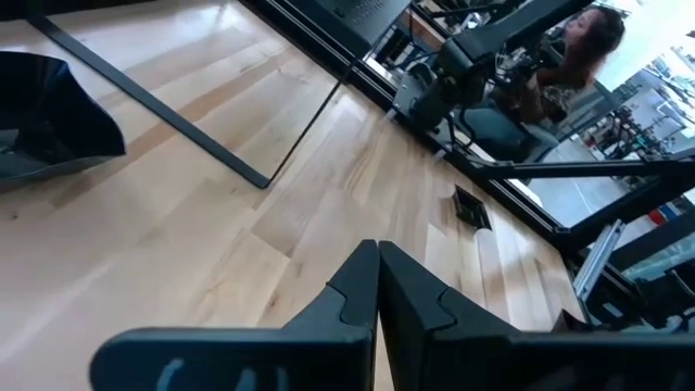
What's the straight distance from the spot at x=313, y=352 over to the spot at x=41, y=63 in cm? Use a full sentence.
The 3D distance between the spot at x=313, y=352 and the spot at x=41, y=63 comes to 28.1 cm.
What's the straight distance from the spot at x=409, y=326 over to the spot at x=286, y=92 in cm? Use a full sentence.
The 3D distance between the spot at x=409, y=326 and the spot at x=286, y=92 comes to 40.9 cm.
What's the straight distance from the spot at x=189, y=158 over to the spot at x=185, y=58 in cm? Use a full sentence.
The 3D distance between the spot at x=189, y=158 and the spot at x=185, y=58 comes to 14.1 cm.
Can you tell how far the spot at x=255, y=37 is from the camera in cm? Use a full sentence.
Along the camera's viewing axis, the spot at x=255, y=37 is 48.1 cm out.
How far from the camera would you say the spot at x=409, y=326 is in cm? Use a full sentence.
As far as I can tell, the spot at x=409, y=326 is 7.0 cm from the camera.
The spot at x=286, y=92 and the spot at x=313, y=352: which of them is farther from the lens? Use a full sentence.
Of the pair the spot at x=286, y=92 and the spot at x=313, y=352, the one farther out is the spot at x=286, y=92.
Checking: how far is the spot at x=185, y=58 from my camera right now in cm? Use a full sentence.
The estimated depth of the spot at x=185, y=58 from the camera is 36.0 cm.
